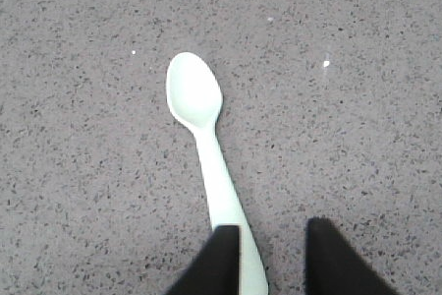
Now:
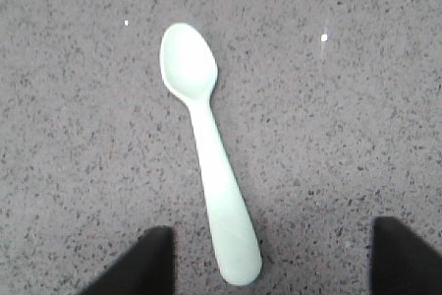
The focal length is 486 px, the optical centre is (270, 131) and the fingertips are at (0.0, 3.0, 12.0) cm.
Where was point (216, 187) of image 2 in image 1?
[222, 214]
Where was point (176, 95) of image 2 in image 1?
[182, 124]
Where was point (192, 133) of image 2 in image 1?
[198, 160]
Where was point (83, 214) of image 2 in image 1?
[92, 243]
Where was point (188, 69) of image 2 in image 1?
[193, 97]
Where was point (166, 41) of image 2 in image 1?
[172, 71]
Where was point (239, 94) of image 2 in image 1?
[243, 121]
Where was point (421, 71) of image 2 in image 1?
[422, 95]
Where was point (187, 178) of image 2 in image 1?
[193, 205]
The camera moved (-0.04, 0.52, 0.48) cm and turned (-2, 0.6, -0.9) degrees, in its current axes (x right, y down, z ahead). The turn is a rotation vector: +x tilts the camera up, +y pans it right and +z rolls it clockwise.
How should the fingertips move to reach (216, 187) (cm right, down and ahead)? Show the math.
In image 1: (222, 214)
Lens distortion: small
Corrected for the turn = (222, 214) rotated by (2, -0.6, 0.9) degrees = (216, 196)
Shift in y = 196 − 187 = 9 px, too small to triangulate
Depth ≈ 26.6 cm
Right of the camera = (x − centre x) × depth / focal length = (216 − 270) × 26.6 / 486 = -3.0 cm
Down from the camera = (y − centre y) × depth / focal length = (187 − 131) × 26.6 / 486 = 3.1 cm
From the fingertips = (right, down, depth) − fingertips = (-3.0, 3.1, 26.6) − (0.0, 3.0, 12.0) = (-3.0, 0.1, 14.6) cm
Is that point where the fingertips would close? no
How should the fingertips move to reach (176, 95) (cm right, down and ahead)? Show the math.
In image 1: (182, 124)
Lens distortion: small, but the parallax is too slight for a reliable depth
Depth ≈ 30.0 cm
Right of the camera = (x − centre x) × depth / focal length = (176 − 270) × 30.0 / 486 = -5.8 cm
Down from the camera = (y − centre y) × depth / focal length = (95 − 131) × 30.0 / 486 = -2.2 cm
From the fingertips = (right, down, depth) − fingertips = (-5.8, -2.2, 30.0) − (0.0, 3.0, 12.0) = (-5.8, -5.2, 18.0) cm
Is that point where the fingertips would close? no
